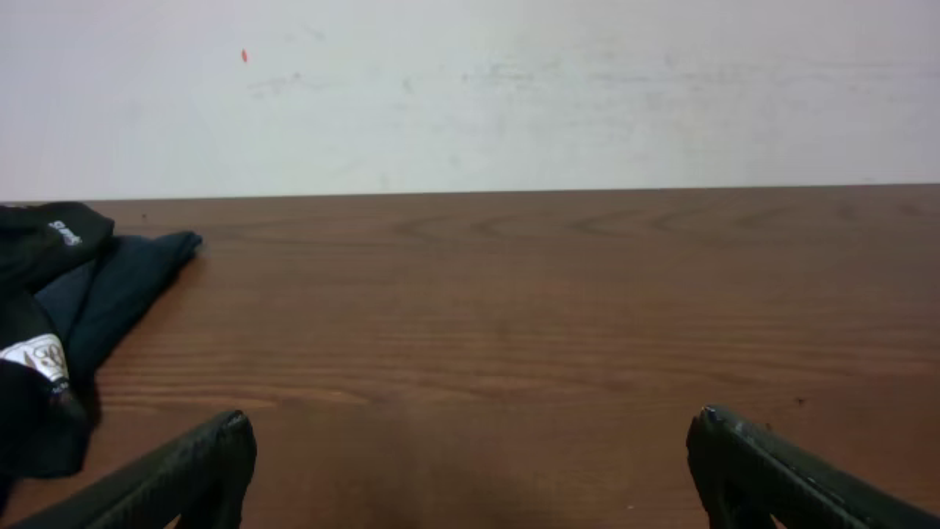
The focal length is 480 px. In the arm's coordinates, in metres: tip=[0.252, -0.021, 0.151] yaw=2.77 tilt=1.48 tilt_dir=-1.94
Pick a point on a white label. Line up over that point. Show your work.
White label: pixel (37, 353)
Where the gripper would land: below the image
Offset right in the image ≈ -0.270 m
Offset up in the image ≈ 0.160 m
Image right, in the arm's axes = (cos(yaw), sin(yaw)) = (cos(2.77), sin(2.77)) = (-0.932, 0.363)
Image up, in the arm's axes = (-sin(yaw), cos(yaw)) = (-0.363, -0.932)
Move = offset right × image right + offset up × image up = -0.270 × (-0.932, 0.363) + 0.160 × (-0.363, -0.932) = (0.194, -0.247) m
New position = tip + move = (0.252, -0.021) + (0.194, -0.247) = (0.446, -0.268) m
Distance to move = √(0.194² + (-0.247)²) = 0.314 m
Lined up before moving (within 0.02 m)? 0.314 ≥ 0.02, so no
